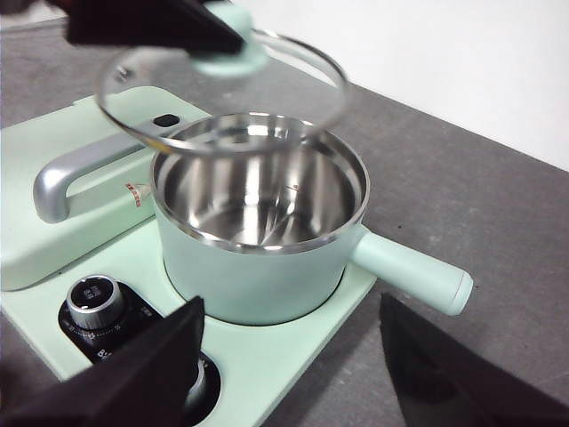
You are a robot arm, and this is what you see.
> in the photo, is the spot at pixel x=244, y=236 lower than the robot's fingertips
No.
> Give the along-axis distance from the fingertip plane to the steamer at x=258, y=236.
8.3 in.
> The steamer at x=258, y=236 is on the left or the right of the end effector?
Left.
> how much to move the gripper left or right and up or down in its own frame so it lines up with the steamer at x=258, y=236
1.2 in to the left, 2.8 in down.
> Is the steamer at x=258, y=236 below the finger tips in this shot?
No.
